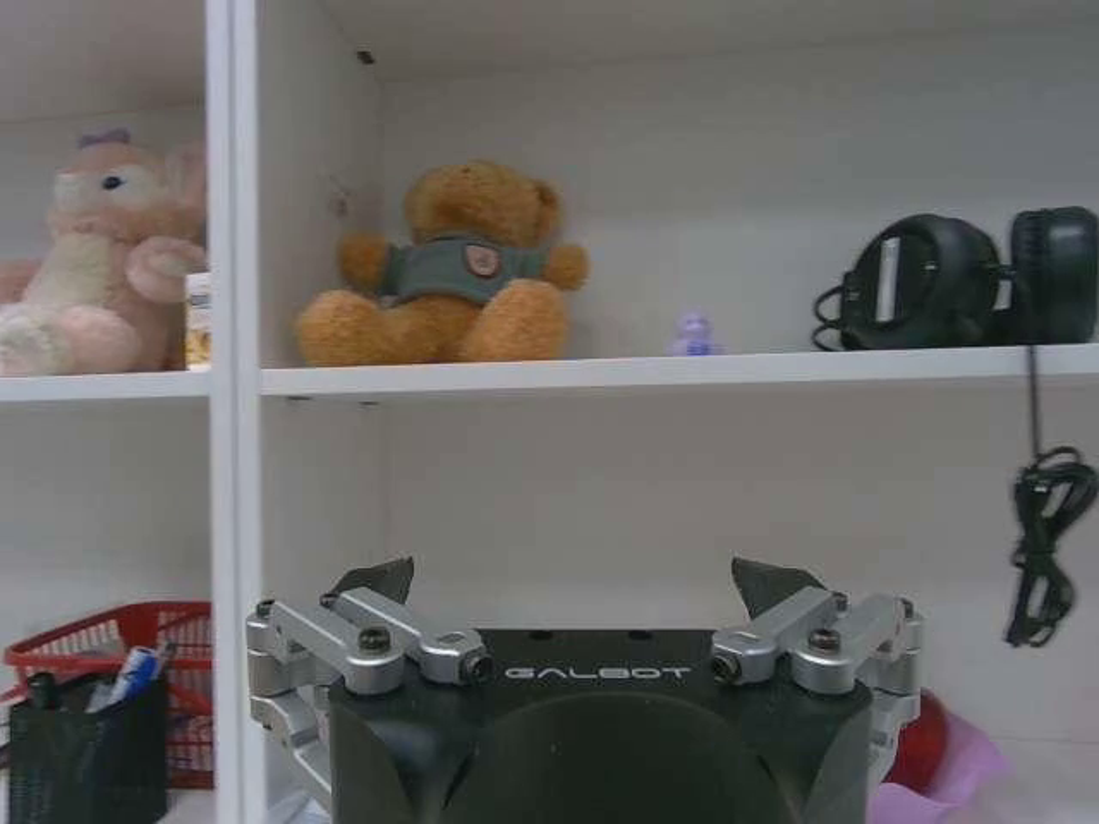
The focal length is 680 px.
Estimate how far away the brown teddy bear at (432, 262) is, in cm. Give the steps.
True span ≈ 22.0 cm
Edges: (340, 266), (586, 258)
Apparent span = sqrt((586 - 340)^2 + (266 - 258)^2) = 246 px
Distance = focal length * true span / apparent span = 680 * 22.0 / 246 = 60.8 cm
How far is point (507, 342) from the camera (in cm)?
48.3
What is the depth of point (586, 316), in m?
0.68
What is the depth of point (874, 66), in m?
0.64
